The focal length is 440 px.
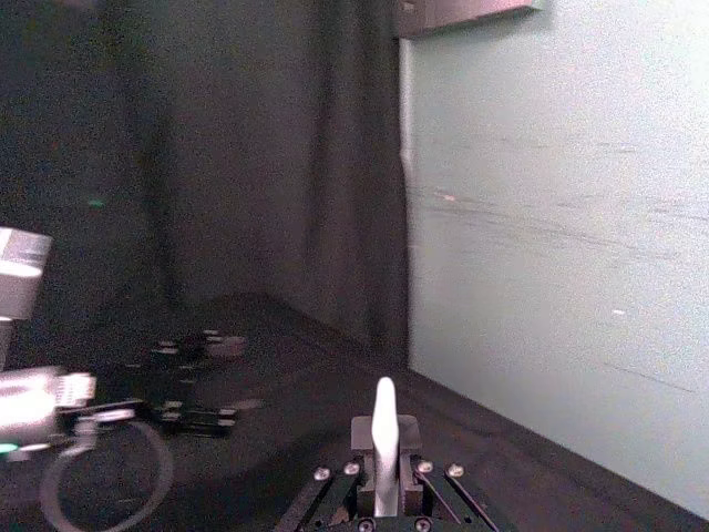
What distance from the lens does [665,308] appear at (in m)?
0.619

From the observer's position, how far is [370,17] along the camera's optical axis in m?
0.804

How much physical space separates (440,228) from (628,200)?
0.345 meters

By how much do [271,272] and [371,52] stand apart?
474 millimetres

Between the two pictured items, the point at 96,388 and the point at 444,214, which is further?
the point at 444,214

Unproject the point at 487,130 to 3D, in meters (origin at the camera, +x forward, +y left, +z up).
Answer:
(0.761, -0.235, 0.239)

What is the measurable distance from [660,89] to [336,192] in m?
0.553

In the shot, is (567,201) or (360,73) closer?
(567,201)

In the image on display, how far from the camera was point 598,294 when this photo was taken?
0.683 metres

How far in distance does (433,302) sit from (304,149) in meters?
0.418

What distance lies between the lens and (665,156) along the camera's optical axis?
579 mm

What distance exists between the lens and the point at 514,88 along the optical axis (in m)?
0.708

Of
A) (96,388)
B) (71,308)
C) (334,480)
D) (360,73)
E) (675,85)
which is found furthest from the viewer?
(360,73)

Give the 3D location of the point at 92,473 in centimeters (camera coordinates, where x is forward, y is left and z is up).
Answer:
(42.8, 25.9, -20.5)

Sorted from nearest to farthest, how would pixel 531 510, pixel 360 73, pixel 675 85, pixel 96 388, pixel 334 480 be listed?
1. pixel 334 480
2. pixel 96 388
3. pixel 531 510
4. pixel 675 85
5. pixel 360 73

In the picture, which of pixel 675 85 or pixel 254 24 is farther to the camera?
pixel 254 24

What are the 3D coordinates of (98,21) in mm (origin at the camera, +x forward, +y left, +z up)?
(640, 379, 363)

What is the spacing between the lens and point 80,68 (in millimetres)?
642

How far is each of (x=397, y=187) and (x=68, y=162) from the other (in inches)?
22.67

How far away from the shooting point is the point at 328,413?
515 mm

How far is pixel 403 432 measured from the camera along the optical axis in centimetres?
14.5

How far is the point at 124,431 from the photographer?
0.489 m

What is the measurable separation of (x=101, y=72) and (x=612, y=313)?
2.849 ft
